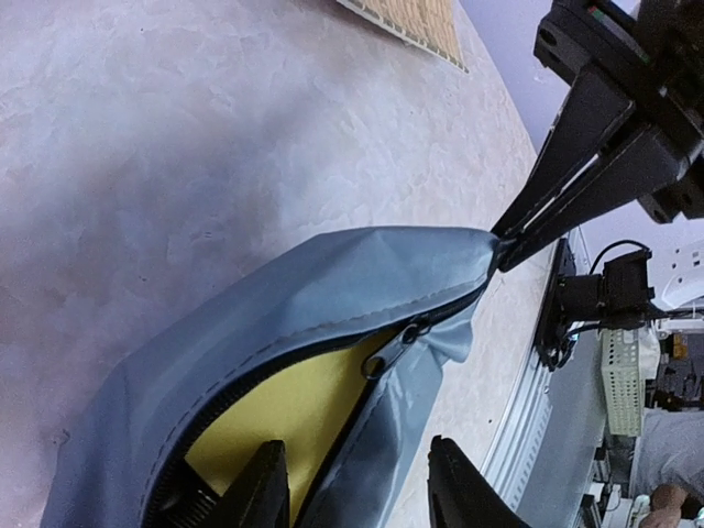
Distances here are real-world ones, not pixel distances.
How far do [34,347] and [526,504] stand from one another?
1.681 feet

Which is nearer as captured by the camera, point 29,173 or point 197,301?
point 29,173

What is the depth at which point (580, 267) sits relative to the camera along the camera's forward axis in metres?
0.578

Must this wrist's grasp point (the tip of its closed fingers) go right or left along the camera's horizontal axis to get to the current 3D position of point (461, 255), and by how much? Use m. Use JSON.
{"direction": "right", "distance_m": 0.033}

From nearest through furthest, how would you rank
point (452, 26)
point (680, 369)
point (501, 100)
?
point (452, 26)
point (501, 100)
point (680, 369)

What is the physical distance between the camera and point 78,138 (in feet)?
0.423

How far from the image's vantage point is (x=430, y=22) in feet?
0.958

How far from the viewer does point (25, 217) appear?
11.3 centimetres

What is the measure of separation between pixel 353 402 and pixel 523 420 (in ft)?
1.206

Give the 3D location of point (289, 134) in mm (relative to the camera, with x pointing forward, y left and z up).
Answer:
(206, 35, 72)

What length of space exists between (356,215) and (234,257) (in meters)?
0.087

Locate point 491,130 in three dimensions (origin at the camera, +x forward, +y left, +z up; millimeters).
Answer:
(392, -151, 148)

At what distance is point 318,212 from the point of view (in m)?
0.215

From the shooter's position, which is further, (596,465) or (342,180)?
(596,465)

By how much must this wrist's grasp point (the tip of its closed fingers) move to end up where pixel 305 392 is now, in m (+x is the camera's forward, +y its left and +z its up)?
(0.001, 0.013, 0.018)

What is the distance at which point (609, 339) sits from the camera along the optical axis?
0.664m

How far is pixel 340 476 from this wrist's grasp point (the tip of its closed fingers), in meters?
0.010

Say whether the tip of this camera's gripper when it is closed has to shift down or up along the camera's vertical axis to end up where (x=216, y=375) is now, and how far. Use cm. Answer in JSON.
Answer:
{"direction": "up", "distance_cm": 2.6}

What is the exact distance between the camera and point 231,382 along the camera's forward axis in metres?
0.079

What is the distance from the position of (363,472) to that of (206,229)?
124 mm

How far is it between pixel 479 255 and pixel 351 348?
5.3 cm

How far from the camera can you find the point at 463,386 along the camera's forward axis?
0.302m

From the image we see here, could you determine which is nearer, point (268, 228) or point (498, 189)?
point (268, 228)

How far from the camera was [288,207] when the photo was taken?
0.202 m

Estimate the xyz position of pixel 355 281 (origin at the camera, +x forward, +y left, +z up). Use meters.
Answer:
(0.100, -0.001, -0.004)

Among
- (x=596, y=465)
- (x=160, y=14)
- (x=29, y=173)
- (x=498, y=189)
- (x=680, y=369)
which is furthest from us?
(x=680, y=369)

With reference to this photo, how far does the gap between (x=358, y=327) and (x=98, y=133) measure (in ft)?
0.451
